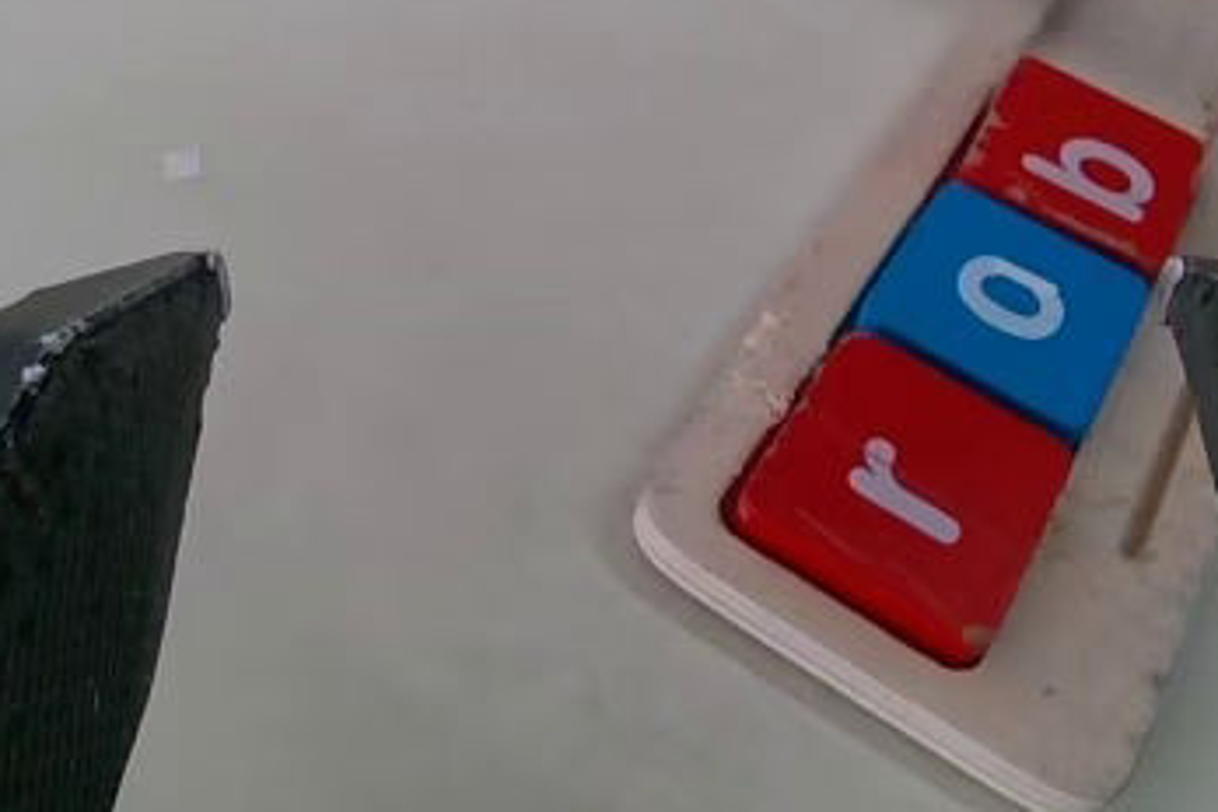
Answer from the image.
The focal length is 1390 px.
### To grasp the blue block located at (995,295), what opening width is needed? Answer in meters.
The blue block located at (995,295): about 0.031 m.

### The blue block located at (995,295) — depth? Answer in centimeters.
It's roughly 18.2 cm from the lens.

